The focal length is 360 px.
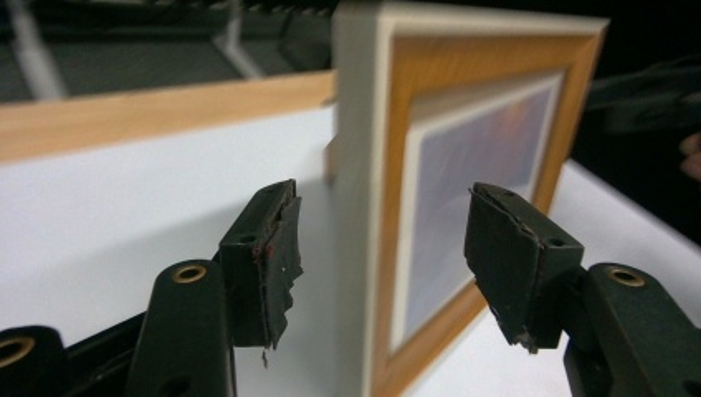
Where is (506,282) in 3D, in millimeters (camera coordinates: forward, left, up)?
(83, -36, -19)

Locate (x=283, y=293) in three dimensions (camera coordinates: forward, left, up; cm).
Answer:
(8.4, 1.6, -2.2)

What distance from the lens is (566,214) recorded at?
428 millimetres

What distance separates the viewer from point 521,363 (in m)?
0.26

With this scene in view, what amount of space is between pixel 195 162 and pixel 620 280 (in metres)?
0.30

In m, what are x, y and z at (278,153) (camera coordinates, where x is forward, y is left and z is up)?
(0.345, 0.069, 0.044)

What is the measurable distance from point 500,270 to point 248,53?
1.89m

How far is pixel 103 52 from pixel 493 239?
5.921ft

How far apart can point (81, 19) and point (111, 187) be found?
1742 mm

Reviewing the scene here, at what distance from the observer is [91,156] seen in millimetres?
274

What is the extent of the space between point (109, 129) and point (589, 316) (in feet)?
1.24

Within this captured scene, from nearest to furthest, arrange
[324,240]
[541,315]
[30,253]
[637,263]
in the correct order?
[541,315] → [30,253] → [324,240] → [637,263]

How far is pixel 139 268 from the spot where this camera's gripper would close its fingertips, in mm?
184

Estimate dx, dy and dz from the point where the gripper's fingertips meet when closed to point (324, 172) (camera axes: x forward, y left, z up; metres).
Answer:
(0.231, 0.034, 0.032)

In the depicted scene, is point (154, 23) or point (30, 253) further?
point (154, 23)

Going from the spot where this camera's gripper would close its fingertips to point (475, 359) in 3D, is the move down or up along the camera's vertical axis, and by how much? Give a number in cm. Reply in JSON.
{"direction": "down", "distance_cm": 10.6}

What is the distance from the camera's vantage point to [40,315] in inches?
7.46

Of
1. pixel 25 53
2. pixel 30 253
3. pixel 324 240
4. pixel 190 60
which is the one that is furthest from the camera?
pixel 190 60

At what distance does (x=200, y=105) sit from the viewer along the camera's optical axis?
1.284 feet

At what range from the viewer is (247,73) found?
5.228 feet

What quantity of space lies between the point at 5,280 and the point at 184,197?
0.11m

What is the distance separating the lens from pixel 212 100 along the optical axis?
1.326ft

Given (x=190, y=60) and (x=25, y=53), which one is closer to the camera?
(x=25, y=53)

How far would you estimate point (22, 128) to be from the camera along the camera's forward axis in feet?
0.96

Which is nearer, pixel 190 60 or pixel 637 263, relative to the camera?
pixel 637 263

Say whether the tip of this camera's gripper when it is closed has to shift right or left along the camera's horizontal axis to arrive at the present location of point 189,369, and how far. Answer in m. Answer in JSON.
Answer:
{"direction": "left", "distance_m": 0.031}

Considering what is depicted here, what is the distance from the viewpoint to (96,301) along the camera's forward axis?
0.665ft
